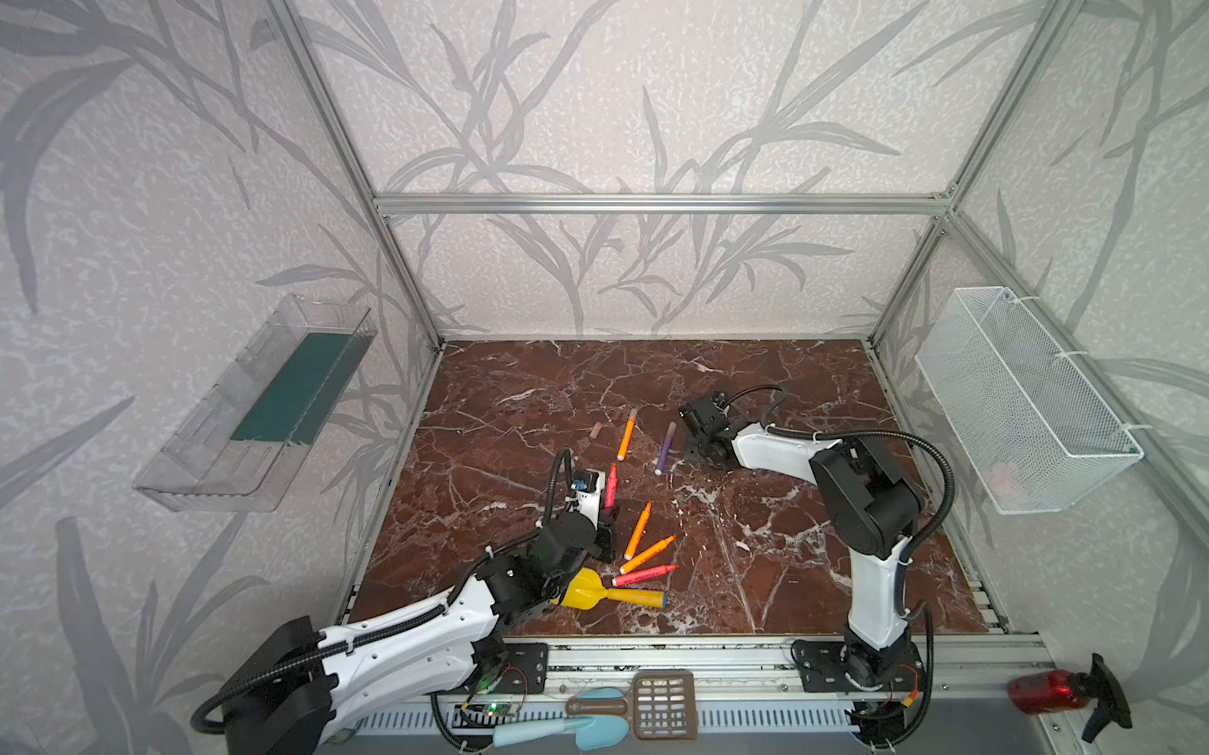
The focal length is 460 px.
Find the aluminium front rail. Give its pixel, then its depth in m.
(1001, 687), 0.740 m
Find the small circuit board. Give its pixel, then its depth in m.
(497, 707), 0.718 m
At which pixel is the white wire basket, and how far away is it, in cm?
(1023, 447), 78.5 cm
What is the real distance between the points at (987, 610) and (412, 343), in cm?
135.4
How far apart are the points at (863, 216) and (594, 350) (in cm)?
70.3
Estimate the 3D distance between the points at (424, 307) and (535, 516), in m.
0.616
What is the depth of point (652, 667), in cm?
76.8
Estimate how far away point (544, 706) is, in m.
0.720
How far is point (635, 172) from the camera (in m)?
0.942
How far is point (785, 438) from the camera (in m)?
0.642
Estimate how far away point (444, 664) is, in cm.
59.6
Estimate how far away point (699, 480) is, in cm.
97.3
